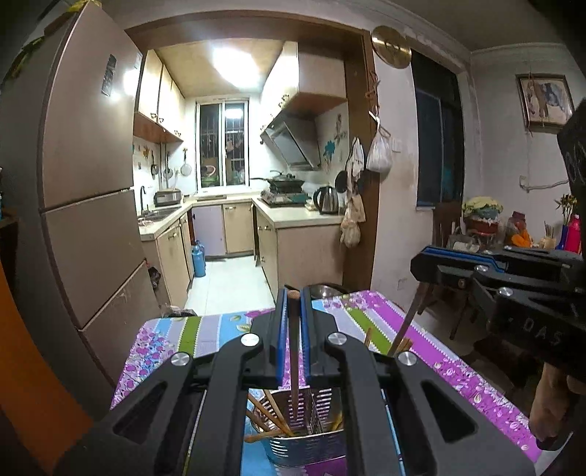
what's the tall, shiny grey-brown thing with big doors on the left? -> a fridge
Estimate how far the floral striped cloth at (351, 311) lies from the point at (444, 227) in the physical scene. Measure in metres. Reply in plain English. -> Measured in 3D, the distance from the point at (444, 227) to the floral striped cloth at (351, 311) is 1.41 m.
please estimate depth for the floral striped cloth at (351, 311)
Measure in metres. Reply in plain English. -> Relative to the camera, the floral striped cloth at (351, 311) sits at a depth of 0.62 m.
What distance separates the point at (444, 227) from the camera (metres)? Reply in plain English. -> The camera sees the point at (444, 227) at a depth of 1.52 m.
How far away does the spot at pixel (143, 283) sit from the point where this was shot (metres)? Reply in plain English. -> The depth of the spot at pixel (143, 283) is 0.86 m.
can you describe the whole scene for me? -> a black gripper reaches over a table covered in a floral and striped cloth, where a basket-like holder is filled with wooden-handled utensils. behind it, a wood-framed opening leads into a small kitchen with counters, cabinets, a range hood and a window. a large fridge stands on the left, and a framed picture hangs high on the right wall.
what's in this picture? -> a black gripper is held over a table with a colorful cloth and a holder of wooden utensils, with a kitchen visible through an opening behind it.
